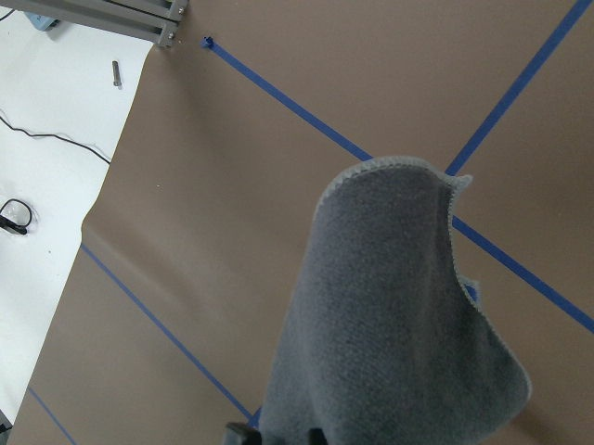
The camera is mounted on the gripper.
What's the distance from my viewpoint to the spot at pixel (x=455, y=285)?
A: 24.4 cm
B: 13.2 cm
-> A
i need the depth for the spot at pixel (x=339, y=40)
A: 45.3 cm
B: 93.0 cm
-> A
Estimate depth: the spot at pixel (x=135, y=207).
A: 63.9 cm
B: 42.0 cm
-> A
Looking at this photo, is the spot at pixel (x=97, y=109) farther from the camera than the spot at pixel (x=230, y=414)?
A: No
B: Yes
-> B
